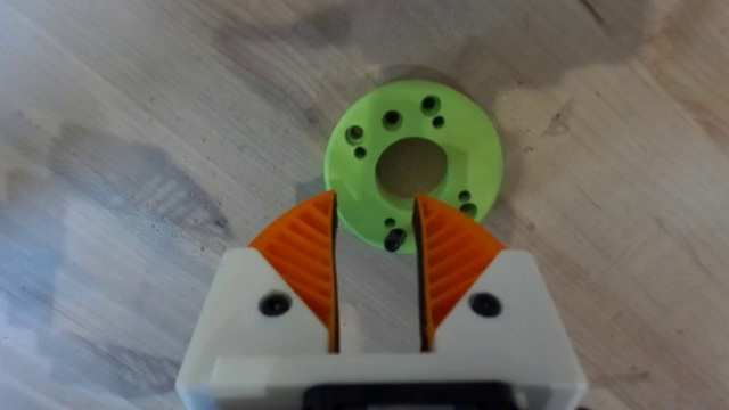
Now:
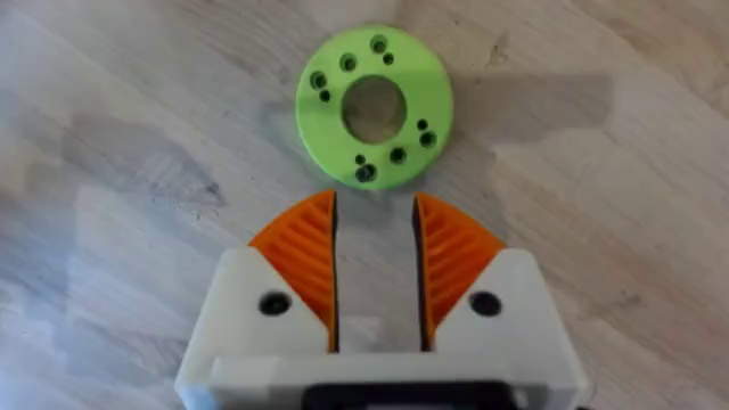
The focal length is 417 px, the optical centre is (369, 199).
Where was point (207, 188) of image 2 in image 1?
[215, 221]
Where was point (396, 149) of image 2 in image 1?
hidden
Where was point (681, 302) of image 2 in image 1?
[687, 383]
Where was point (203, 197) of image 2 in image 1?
[209, 229]
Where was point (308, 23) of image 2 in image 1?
[348, 57]
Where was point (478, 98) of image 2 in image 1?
[527, 166]
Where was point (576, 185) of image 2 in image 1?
[611, 265]
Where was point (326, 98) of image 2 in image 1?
[361, 155]
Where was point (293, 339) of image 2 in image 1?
on the gripper
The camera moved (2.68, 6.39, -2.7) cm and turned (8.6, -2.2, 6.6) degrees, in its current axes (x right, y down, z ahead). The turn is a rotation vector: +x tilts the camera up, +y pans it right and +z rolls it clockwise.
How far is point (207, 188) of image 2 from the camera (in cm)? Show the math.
Match in image 1: (215, 221)
Lens distortion: small
With the camera's turn undone = (215, 221) rotated by (-8.6, 2.2, -6.6) degrees = (237, 301)
Disparity in y = 301 - 188 = 113 px
Pixels from centre = 301 - 199 = 102 px
Depth = (focal length * move down - pixels from centre * move ahead) / disparity = (417 * 6.39 - 102 * (-2.7)) / 113 = (2664.63 - (-275.4)) / 113 = 2940.03 / 113 = 26.0 cm
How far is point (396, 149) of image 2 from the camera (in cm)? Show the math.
Match in image 1: hidden, so can't triangulate
Depth by eye ≈ 23.9 cm
